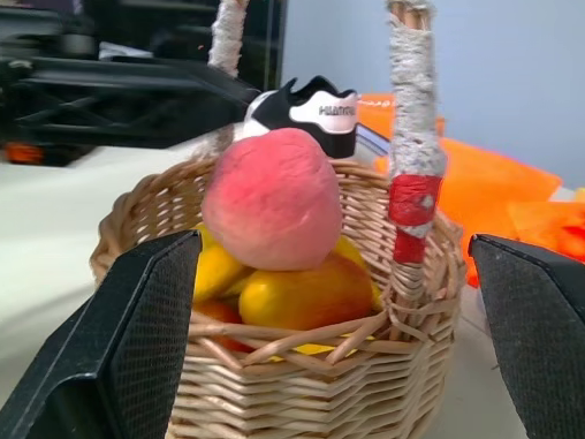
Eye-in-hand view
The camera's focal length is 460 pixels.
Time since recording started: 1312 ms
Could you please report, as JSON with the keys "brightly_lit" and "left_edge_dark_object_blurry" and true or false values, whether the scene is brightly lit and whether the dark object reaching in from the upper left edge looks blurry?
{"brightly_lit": true, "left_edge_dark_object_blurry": true}

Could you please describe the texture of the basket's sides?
The basket's sides have a woven, wicker-like texture.

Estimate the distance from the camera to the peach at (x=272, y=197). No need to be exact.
around 204 millimeters

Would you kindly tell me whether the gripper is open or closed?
The gripper is open, with its two dark fingers spread wide apart.

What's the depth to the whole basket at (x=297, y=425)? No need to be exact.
around 173 millimeters

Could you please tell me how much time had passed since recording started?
1312 ms had passed since recording started.

